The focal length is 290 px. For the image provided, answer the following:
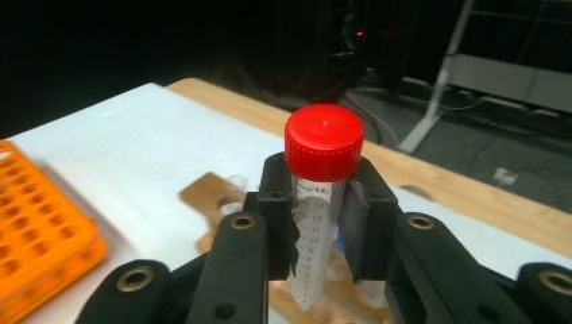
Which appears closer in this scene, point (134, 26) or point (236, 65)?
point (134, 26)

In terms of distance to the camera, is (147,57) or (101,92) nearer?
(101,92)

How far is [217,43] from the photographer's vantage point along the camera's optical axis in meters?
1.603

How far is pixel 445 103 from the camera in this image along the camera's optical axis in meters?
1.844

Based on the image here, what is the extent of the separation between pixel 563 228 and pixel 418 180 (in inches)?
6.35

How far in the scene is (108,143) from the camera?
1.465 ft

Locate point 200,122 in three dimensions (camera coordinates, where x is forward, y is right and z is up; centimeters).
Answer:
(49.3, -14.3, 6.6)

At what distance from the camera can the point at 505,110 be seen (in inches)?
69.59

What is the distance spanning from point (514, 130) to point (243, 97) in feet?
5.511

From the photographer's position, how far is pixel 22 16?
0.866 m

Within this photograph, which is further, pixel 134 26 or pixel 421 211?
pixel 134 26

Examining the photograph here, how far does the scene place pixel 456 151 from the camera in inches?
57.55

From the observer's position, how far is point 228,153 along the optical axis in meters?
0.426

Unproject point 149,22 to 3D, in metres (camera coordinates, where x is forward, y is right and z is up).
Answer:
(1.249, -0.585, 0.597)

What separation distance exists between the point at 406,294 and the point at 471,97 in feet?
7.222

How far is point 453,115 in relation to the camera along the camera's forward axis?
173.1cm

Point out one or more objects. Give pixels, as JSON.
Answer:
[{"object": "graduated tube", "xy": [317, 223]}]

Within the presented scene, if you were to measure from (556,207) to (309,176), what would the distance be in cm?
157.2
